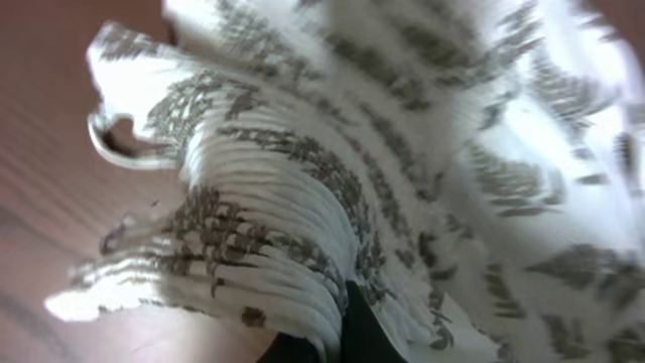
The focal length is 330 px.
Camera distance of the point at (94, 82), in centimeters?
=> 18.1 centimeters.
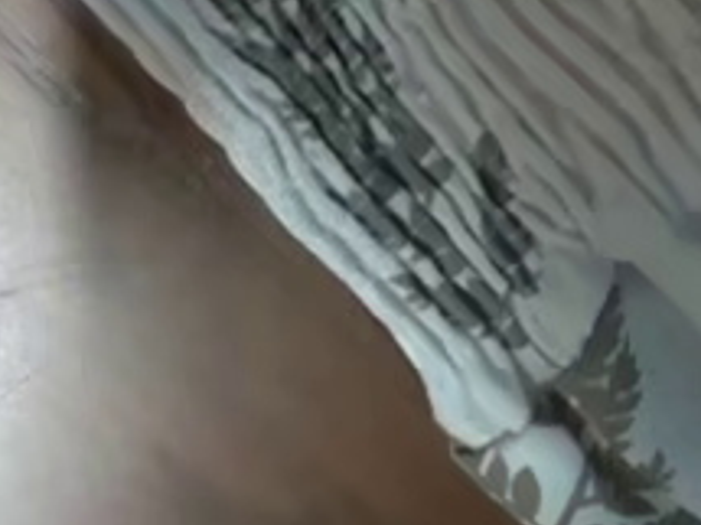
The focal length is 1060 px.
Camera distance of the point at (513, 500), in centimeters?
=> 16.0 centimeters.
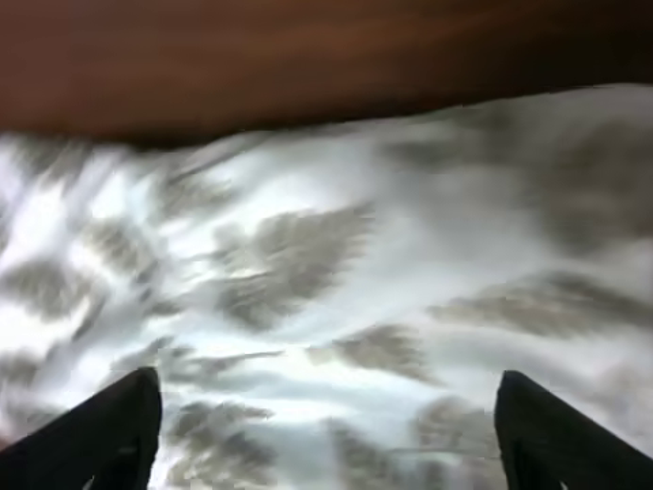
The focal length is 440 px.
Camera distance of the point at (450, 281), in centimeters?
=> 19.2 centimeters.
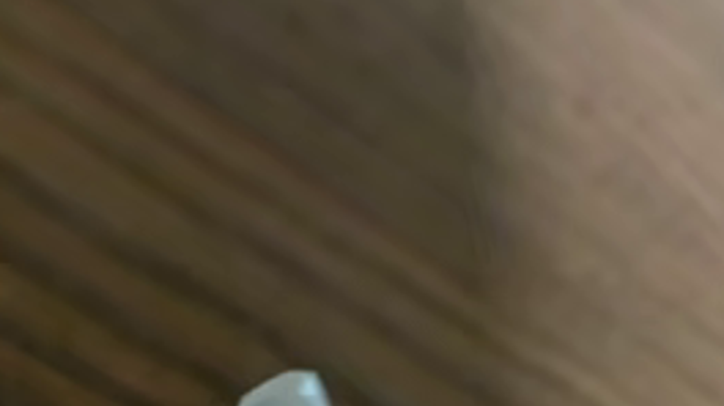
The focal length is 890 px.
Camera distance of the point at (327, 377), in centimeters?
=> 14.5 centimeters.
